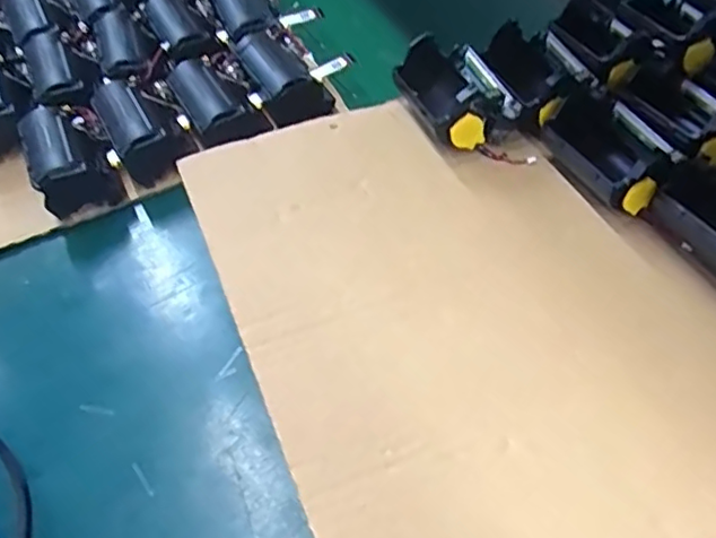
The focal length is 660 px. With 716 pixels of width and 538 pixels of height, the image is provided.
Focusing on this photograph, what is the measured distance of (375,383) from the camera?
0.30m

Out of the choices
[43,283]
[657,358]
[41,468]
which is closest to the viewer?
[657,358]

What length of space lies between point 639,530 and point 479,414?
0.08 m

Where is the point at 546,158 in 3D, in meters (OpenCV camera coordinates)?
(0.111, -0.065, 0.388)

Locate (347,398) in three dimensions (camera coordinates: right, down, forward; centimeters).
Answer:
(-0.5, 5.8, 29.6)

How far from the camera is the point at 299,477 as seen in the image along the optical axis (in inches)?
10.81

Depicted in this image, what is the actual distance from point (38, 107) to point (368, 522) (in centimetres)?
32.6

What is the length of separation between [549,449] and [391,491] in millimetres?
72

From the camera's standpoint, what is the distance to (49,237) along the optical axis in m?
0.42

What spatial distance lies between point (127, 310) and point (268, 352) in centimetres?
13.2

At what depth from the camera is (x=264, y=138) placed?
15.71 inches

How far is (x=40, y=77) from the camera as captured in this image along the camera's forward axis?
0.43m

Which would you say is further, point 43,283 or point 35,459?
point 43,283

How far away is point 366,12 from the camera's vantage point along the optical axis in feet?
1.78

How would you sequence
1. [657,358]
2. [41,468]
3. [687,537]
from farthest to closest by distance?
[41,468] > [657,358] > [687,537]

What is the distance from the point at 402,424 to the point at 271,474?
3.34 inches

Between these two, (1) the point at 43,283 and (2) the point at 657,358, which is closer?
(2) the point at 657,358

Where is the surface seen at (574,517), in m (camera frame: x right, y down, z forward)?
(0.089, 0.102, 0.270)

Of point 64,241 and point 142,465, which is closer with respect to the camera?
point 142,465

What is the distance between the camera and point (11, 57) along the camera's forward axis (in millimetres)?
462

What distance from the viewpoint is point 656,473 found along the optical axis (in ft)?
0.93

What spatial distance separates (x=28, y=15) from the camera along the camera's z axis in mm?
460

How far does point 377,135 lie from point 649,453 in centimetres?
22.7
